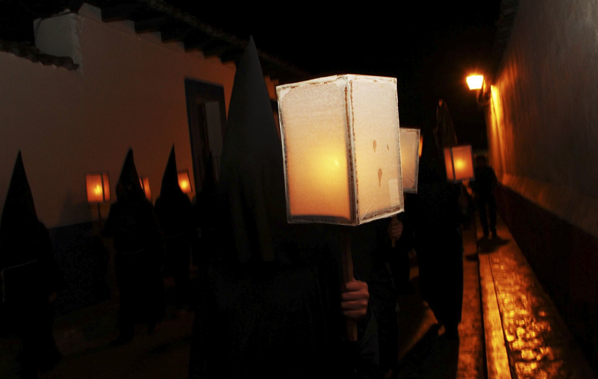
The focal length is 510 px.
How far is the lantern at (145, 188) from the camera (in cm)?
807.8
